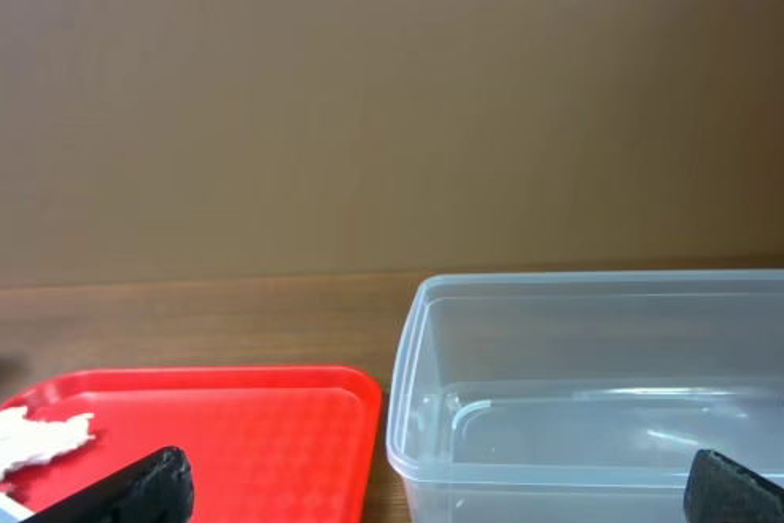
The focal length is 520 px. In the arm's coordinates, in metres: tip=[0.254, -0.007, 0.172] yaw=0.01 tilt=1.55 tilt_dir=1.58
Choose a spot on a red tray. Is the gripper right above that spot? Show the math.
Red tray: pixel (223, 430)
Spot straight below the gripper: below the picture
Error right in the picture ≈ -0.167 m
Error up in the picture ≈ 0.220 m
Picture right, in the arm's axes = (cos(yaw), sin(yaw)) = (cos(0.01), sin(0.01)) = (1.000, 0.010)
Picture up, in the arm's axes = (-sin(yaw), cos(yaw)) = (-0.010, 1.000)
Move = error right · picture right + error up · picture up = -0.167 · (1.000, 0.010) + 0.220 · (-0.010, 1.000) = (-0.169, 0.218) m
New position = tip + move = (0.254, -0.007) + (-0.169, 0.218) = (0.085, 0.211) m
Distance to move = √((-0.169)² + 0.218²) = 0.276 m
Lined up (within 0.02 m)? 0.276 ≥ 0.02, so no
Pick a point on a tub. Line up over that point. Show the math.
Tub: pixel (651, 415)
Spot straight below the gripper: below the picture
Error right in the picture ≈ 0.144 m
Error up in the picture ≈ 0.226 m
Picture right, in the arm's axes = (cos(yaw), sin(yaw)) = (cos(0.01), sin(0.01)) = (1.000, 0.010)
Picture up, in the arm's axes = (-sin(yaw), cos(yaw)) = (-0.010, 1.000)
Move = error right · picture right + error up · picture up = 0.144 · (1.000, 0.010) + 0.226 · (-0.010, 1.000) = (0.142, 0.227) m
New position = tip + move = (0.254, -0.007) + (0.142, 0.227) = (0.396, 0.220) m
Distance to move = √(0.142² + 0.227²) = 0.268 m
Lined up to begin with (within 0.02 m)? 0.268 ≥ 0.02, so no
